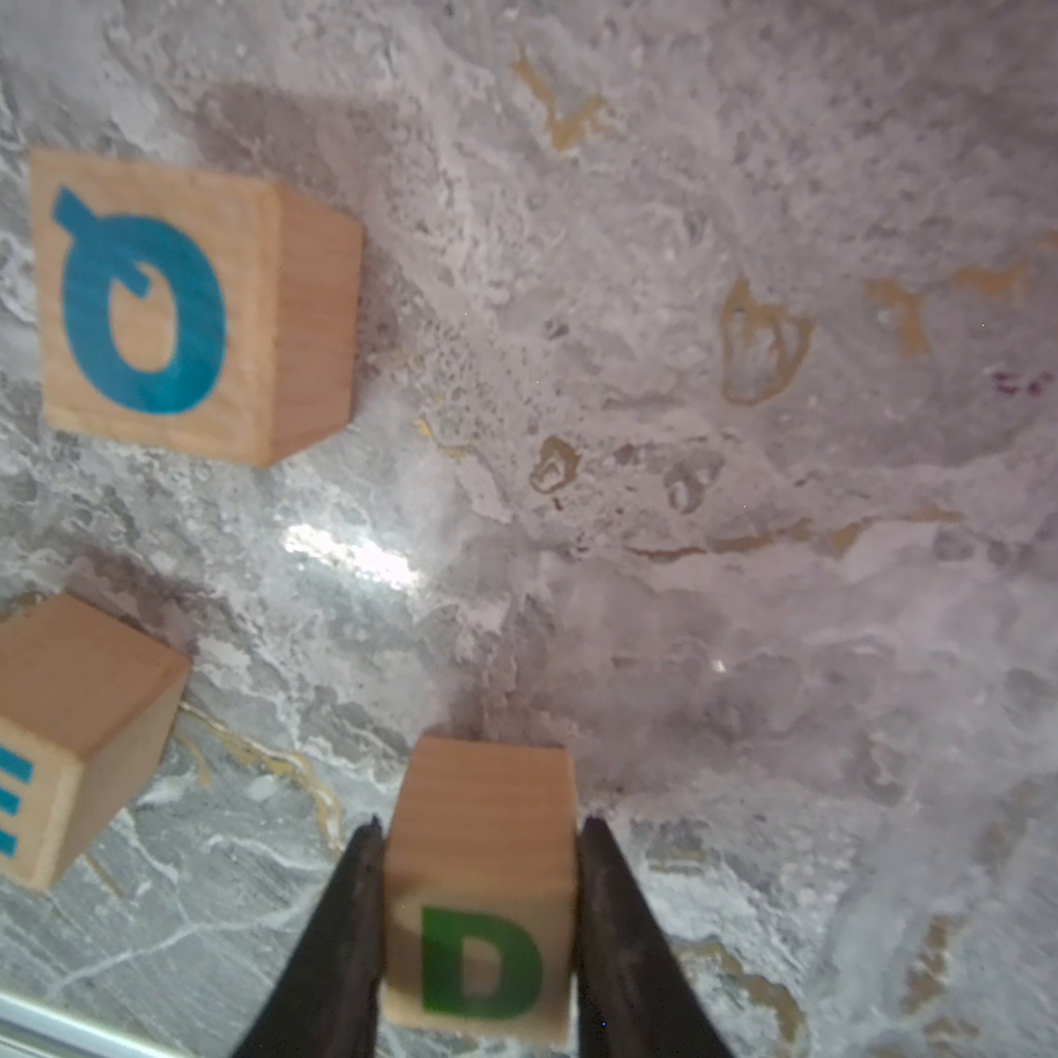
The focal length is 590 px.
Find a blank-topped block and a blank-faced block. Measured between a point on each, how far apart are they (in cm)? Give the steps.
Blank-topped block: pixel (38, 718), depth ≈ 9.2 cm
Blank-faced block: pixel (479, 865), depth ≈ 8.5 cm
Difference in the image plane ≈ 7.0 cm
Depth difference = 9.2 − 8.5 = 0.7 cm
Straight-line distance = √(difference in the image plane² + depth difference²) = √(7.0² + 0.7²) = 7.0 cm
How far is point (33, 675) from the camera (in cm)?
9.7
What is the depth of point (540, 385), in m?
0.093
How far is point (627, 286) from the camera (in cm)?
8.8
